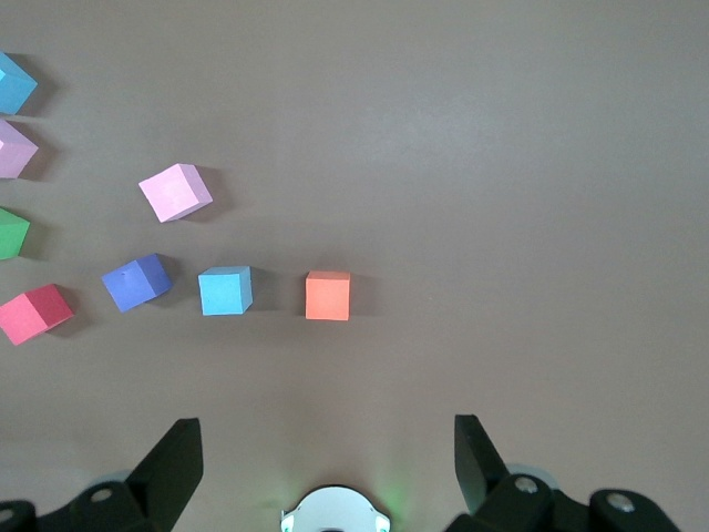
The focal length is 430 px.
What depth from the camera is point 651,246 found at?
0.658 m

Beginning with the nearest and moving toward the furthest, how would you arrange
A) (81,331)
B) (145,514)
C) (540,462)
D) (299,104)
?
(145,514) < (299,104) < (81,331) < (540,462)

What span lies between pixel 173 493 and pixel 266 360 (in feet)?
1.912

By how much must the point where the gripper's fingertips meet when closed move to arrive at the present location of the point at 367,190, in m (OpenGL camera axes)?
(0.026, 0.176, -0.479)

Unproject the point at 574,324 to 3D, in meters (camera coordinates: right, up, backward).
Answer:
(0.348, -0.090, -0.683)

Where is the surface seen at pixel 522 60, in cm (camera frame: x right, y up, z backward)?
(23.6, 29.7, -60.8)

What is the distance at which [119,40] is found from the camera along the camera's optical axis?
602mm

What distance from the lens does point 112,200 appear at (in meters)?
0.645

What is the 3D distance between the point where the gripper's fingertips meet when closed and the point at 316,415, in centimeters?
58.2

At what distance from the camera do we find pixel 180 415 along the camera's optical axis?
28.07 inches

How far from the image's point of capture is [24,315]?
2.020ft

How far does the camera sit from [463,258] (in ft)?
2.174

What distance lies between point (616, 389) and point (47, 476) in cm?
97.8

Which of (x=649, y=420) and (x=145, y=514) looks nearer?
(x=145, y=514)

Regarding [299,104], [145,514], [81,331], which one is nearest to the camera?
[145,514]

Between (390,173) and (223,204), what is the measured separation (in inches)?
10.08

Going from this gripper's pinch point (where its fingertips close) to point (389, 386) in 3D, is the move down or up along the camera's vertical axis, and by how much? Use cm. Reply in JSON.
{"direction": "down", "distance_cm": 13.5}

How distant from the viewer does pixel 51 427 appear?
716 mm

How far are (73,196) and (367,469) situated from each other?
2.108 ft

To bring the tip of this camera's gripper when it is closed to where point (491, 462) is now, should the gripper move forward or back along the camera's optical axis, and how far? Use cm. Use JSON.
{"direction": "back", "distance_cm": 4.8}

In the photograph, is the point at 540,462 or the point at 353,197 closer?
the point at 353,197

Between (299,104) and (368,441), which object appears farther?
(368,441)

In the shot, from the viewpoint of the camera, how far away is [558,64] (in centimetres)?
60.9

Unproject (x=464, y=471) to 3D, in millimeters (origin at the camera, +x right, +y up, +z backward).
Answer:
(35, -66, -138)

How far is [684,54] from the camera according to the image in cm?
60.6

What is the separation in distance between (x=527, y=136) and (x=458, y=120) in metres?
0.107

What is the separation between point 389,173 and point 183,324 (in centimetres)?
40.1
